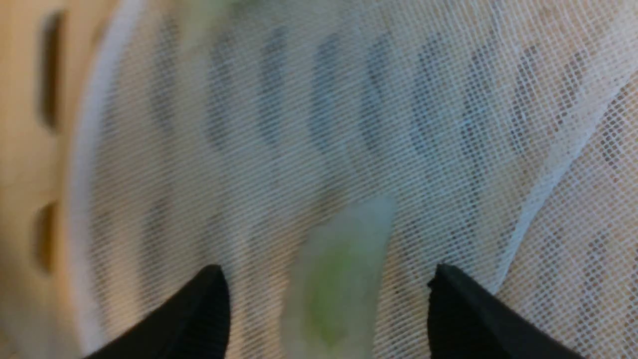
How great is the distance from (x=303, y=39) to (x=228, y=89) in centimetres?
2.4

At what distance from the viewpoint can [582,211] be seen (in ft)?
0.408

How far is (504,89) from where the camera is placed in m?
0.123

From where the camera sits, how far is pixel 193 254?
4.59 inches

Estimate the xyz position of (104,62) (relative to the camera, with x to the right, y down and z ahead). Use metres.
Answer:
(-0.053, -0.030, 0.110)

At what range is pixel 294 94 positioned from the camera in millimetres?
118

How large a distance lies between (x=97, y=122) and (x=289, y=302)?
0.067 meters

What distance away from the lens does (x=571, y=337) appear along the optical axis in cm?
12.2

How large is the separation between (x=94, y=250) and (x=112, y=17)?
0.187ft

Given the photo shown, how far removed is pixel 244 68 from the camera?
0.116 m

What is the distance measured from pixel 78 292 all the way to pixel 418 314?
8.9cm

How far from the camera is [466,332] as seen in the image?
0.094 metres

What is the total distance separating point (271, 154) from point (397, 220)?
0.038m

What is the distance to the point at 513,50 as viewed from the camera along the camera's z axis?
0.123 meters

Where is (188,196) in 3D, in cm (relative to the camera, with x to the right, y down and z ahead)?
(-3.4, 0.3, 11.6)

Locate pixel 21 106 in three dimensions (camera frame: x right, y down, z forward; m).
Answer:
(-0.073, -0.019, 0.110)

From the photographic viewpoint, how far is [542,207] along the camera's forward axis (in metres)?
0.124

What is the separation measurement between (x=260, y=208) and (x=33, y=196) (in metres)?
0.056
